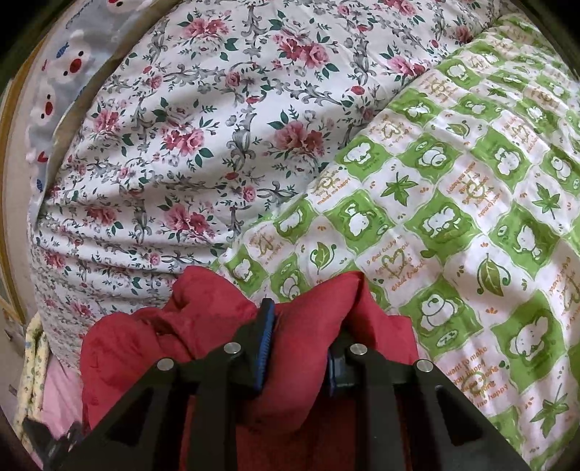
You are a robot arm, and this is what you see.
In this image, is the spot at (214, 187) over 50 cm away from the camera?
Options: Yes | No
No
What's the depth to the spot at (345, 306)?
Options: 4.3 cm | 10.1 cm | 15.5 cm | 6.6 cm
10.1 cm
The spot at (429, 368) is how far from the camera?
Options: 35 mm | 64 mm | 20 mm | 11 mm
64 mm
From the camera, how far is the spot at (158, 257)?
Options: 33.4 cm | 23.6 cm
23.6 cm
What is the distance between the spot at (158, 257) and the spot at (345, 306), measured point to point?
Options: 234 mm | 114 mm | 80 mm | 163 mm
234 mm
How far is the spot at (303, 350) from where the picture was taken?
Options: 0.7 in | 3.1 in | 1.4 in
3.1 in
